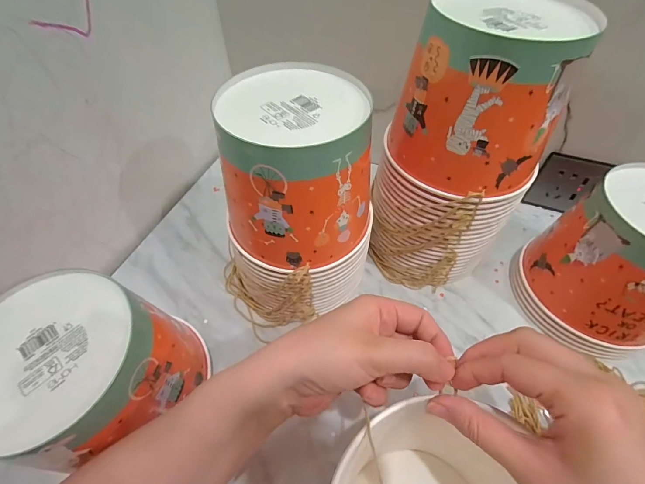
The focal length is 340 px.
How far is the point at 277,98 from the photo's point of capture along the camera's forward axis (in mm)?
295

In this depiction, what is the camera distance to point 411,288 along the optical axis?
0.43 m

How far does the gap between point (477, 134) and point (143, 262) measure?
0.43m

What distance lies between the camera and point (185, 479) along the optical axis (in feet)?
0.69

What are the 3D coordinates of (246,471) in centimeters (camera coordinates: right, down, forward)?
(-7.1, 21.5, 31.6)

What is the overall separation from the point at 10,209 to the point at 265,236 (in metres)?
0.24

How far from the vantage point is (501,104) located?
0.26 m

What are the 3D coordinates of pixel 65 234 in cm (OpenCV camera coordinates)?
(-27.5, -0.8, 36.1)

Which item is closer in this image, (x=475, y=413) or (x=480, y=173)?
(x=475, y=413)

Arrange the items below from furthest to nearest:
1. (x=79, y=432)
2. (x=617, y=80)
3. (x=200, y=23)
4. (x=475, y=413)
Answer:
1. (x=200, y=23)
2. (x=617, y=80)
3. (x=79, y=432)
4. (x=475, y=413)

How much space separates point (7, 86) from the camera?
288mm

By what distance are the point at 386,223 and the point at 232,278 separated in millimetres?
209

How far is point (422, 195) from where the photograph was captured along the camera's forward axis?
0.34 meters

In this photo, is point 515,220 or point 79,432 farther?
point 515,220

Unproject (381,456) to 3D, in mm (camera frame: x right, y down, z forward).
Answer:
(56, 202, 317)

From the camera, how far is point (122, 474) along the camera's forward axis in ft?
0.73

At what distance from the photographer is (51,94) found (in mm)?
320

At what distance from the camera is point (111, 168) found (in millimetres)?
404

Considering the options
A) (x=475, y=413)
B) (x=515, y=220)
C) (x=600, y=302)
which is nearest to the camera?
(x=475, y=413)

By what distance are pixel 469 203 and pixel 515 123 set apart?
80 millimetres

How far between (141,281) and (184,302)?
0.07m

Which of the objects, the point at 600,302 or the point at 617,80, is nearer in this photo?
the point at 600,302

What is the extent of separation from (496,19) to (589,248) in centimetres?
23.2
